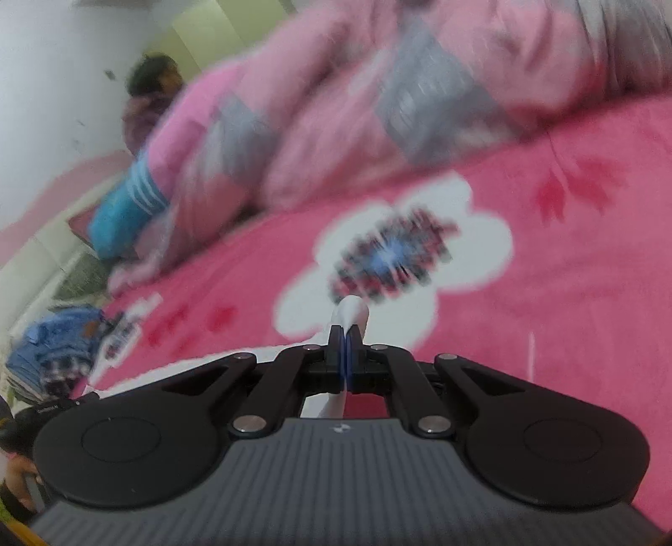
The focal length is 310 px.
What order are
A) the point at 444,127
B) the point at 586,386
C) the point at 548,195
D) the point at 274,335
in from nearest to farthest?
the point at 586,386 < the point at 548,195 < the point at 274,335 < the point at 444,127

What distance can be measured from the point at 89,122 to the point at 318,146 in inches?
63.97

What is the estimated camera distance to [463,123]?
1.090ft

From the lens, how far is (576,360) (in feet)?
0.413

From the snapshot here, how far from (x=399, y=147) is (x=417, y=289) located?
0.215m

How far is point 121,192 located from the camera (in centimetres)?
63.6

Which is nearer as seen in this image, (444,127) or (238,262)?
(444,127)

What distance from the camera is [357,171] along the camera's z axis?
43.0 cm

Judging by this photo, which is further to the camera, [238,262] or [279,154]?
[279,154]

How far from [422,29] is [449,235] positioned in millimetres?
355

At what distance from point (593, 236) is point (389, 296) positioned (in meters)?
0.174

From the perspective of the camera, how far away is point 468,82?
30.9 centimetres

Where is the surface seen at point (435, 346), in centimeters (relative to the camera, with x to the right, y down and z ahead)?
(6.0, 5.6, 19.1)

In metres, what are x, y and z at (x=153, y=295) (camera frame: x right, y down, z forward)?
(-0.420, 0.080, 0.608)

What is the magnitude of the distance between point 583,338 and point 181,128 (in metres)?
0.750

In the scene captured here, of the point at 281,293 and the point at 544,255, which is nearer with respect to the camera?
the point at 544,255

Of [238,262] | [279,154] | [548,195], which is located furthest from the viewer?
[279,154]

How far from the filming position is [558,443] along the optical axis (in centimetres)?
4.0

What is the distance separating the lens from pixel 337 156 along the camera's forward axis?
0.433 m

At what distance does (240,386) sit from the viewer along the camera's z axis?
0.253 feet

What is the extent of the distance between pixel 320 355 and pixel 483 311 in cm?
13.3

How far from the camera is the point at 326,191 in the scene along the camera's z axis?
0.473 metres

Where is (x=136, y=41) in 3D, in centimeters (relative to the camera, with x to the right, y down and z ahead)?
(-159.5, -168.9, 159.7)
